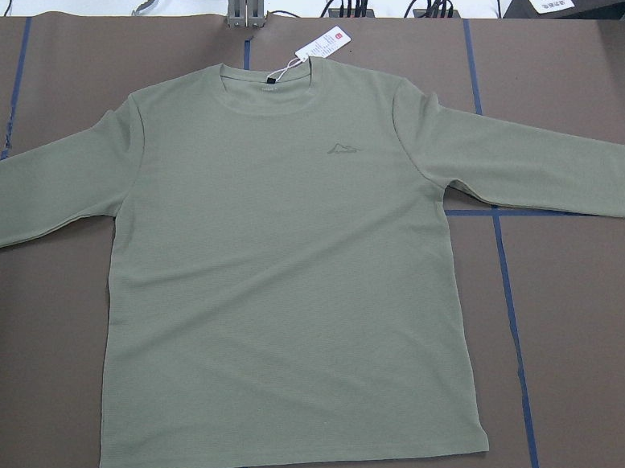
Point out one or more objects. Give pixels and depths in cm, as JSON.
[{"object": "green long-sleeve shirt", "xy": [283, 294], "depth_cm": 85.2}, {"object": "white paper hang tag", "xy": [332, 41], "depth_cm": 102.3}]
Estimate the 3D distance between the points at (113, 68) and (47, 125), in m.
0.156
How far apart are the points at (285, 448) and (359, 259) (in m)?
0.306
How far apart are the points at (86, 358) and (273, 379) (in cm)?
27.3
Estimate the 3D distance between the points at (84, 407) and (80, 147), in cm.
42.8
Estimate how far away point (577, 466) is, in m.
0.765
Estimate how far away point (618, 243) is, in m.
0.890
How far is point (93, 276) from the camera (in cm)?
85.9
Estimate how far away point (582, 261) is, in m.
0.873
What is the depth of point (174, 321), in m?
0.822
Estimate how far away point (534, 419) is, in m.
0.789
